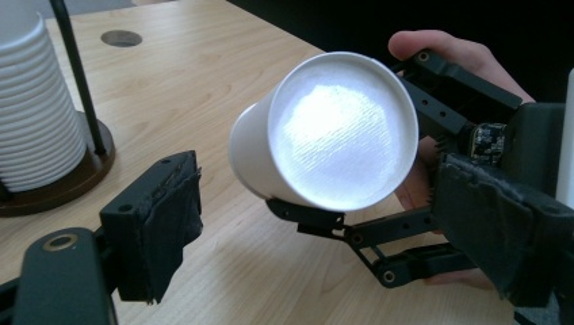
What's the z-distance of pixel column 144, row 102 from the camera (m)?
Approximately 0.306 m

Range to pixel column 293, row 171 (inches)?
Approximately 4.3 in

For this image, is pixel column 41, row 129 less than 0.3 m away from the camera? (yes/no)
Yes

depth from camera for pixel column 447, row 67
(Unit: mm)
Approximately 147 mm

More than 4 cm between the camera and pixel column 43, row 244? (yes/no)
Yes

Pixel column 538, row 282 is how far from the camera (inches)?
Approximately 2.5 in

